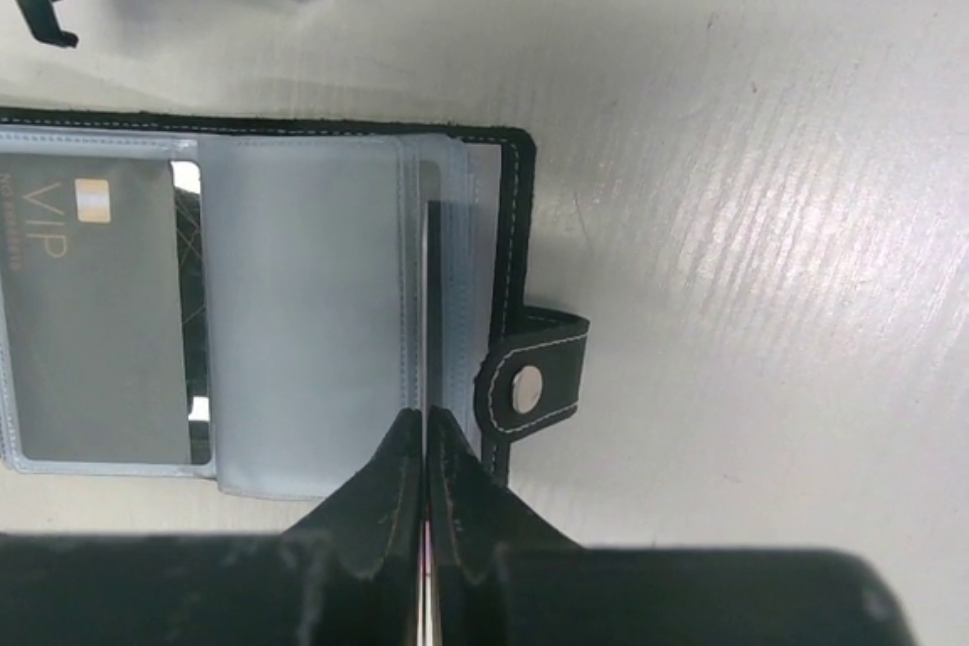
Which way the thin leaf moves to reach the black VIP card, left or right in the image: left.
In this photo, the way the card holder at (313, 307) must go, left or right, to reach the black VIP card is left.
